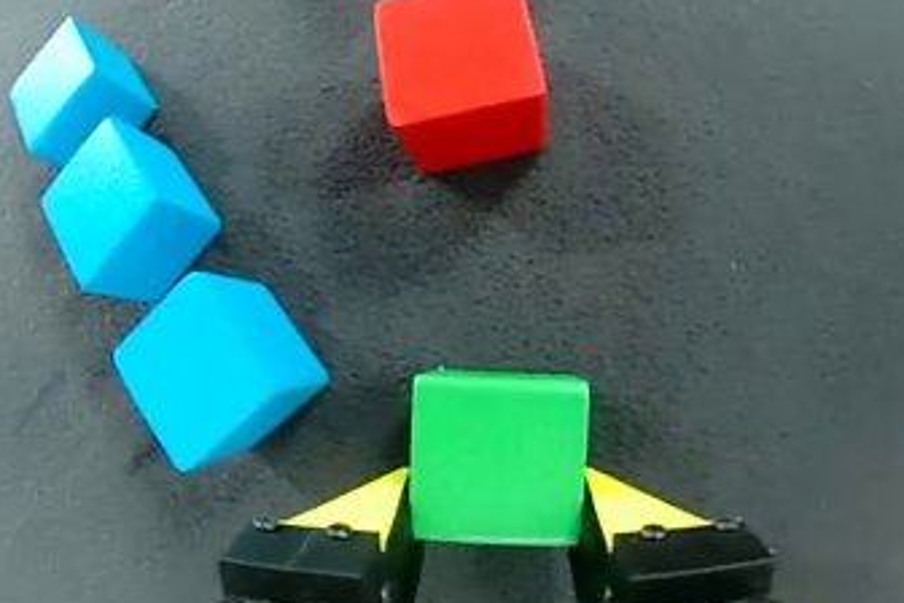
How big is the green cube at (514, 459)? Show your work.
Real size ≈ 3.0 cm
Edge pixels: (410, 455), (588, 463)
Size in pixels = √((588 − 410)² + (463 − 455)²) = 178 px
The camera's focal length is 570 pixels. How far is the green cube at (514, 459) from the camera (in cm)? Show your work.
Depth = focal length × real size ÷ size in pixels = 570 × 3.0 ÷ 178 = 9.6 cm
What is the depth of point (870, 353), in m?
0.117
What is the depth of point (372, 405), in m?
0.124
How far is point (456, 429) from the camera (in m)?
0.091
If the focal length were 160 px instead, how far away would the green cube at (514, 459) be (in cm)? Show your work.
Depth = focal length × real size ÷ size in pixels = 160 × 3.0 ÷ 178 = 2.7 cm
